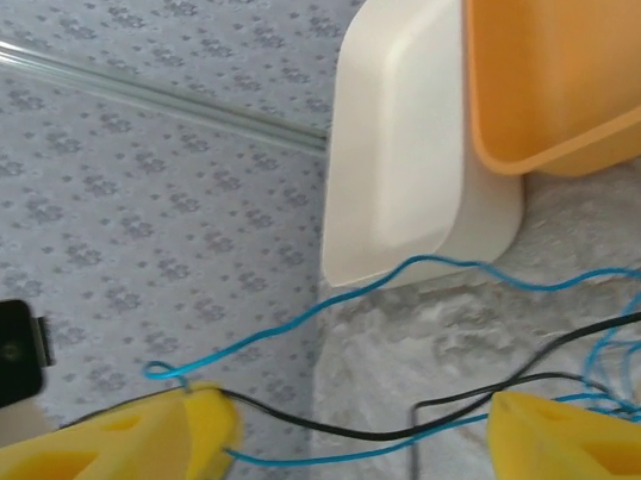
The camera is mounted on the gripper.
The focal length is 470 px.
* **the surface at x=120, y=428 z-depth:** 0.081m
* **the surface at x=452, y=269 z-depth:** 0.408m
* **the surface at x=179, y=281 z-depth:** 0.740m
